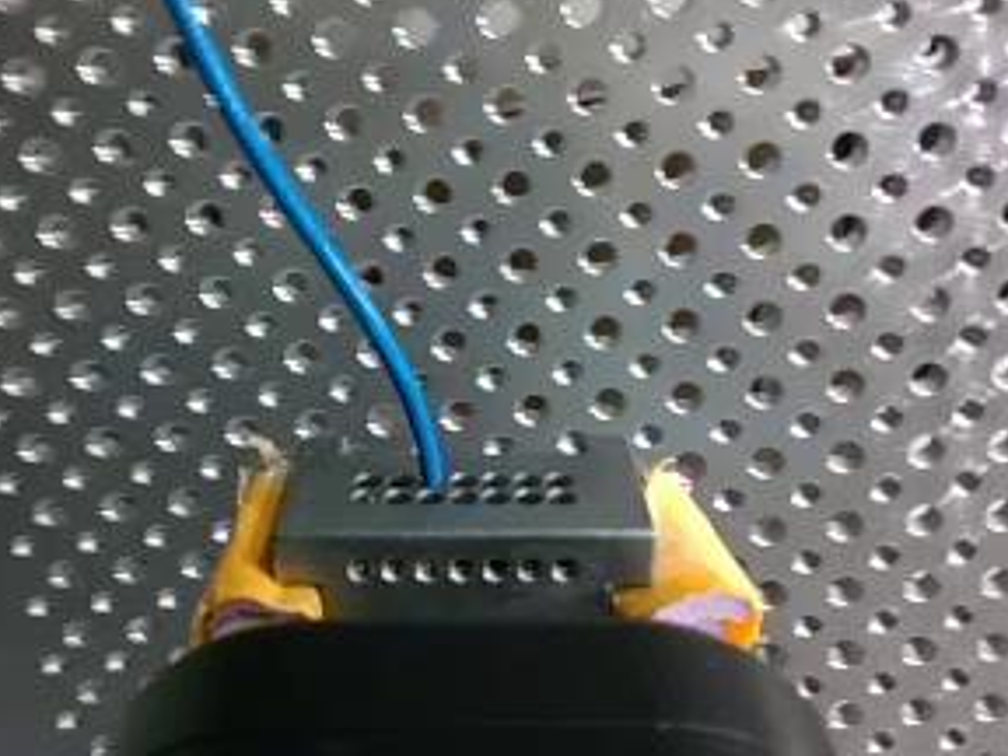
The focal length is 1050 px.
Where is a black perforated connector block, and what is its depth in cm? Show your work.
Location: (516, 544)
Edges: (278, 528), (649, 528)
Size in the image = 649 − 278 = 371 px
Actual size ≈ 4.4 cm
Depth = focal length × actual size / size in the image = 1050 × 4.4 / 371 = 12.5 cm
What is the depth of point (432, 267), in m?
0.275
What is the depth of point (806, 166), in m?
0.256
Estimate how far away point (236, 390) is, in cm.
28.8
